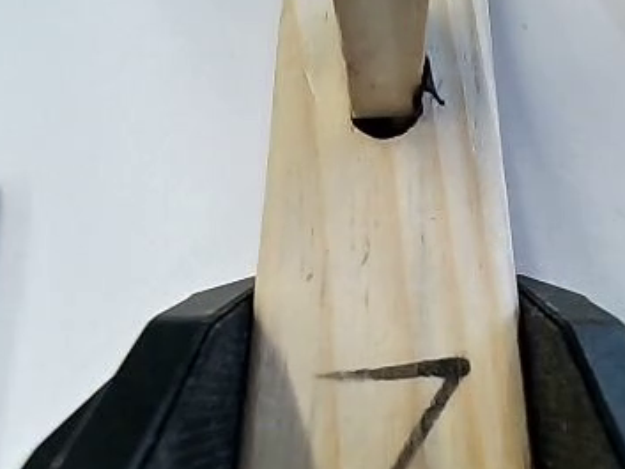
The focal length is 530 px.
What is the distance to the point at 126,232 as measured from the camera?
12.4cm

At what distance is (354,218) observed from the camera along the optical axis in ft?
0.29

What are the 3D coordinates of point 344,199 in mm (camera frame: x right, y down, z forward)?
(5, -6, 91)

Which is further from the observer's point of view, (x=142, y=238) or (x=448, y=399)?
(x=142, y=238)

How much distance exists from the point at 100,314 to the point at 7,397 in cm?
2.2

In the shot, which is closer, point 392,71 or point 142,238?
point 392,71

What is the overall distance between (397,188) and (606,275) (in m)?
0.04

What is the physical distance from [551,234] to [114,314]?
8.9 cm

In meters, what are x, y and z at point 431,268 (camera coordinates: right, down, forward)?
(0.019, 0.005, 0.084)

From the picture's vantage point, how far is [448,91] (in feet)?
0.32

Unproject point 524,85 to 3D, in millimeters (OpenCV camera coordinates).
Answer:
(48, -34, 116)

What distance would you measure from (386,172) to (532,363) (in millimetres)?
39

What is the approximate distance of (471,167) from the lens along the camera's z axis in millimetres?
91

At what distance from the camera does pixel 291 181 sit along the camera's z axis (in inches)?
3.69

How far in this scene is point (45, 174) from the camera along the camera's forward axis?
0.14 metres

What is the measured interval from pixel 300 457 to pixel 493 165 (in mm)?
56

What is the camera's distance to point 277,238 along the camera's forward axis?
9.0cm

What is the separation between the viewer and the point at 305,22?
0.11 meters

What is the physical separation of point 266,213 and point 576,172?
6.4cm

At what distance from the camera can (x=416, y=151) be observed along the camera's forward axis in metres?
0.09

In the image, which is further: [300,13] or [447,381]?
[300,13]
